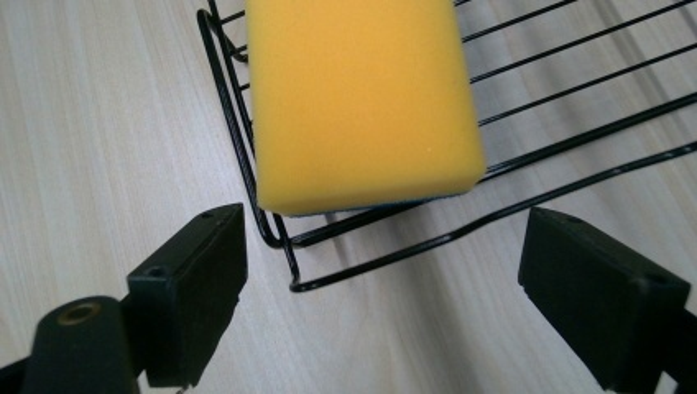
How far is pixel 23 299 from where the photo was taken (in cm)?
19.0

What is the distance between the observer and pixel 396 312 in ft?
0.54

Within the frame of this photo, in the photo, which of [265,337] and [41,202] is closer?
[265,337]

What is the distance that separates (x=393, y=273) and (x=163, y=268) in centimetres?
11.9

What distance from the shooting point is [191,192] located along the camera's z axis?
18.7 cm

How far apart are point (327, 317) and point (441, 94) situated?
0.11m

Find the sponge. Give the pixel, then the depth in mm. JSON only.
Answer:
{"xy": [362, 99], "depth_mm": 112}

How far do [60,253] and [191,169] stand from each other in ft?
0.28

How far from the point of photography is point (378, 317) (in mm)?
165

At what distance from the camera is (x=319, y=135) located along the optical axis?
0.11 metres

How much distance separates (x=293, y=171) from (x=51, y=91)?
19.4 cm

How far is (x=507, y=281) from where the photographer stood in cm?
16.0

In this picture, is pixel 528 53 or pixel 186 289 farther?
pixel 528 53

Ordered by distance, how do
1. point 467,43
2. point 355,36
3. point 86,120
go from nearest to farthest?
1. point 355,36
2. point 467,43
3. point 86,120

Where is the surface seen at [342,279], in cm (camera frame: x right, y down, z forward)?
(-0.2, 4.0, 17.0)

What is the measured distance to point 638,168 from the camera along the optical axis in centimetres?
16.0

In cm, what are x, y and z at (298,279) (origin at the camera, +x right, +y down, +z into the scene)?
(-2.4, 4.0, 17.1)

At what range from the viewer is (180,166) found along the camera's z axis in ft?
0.63
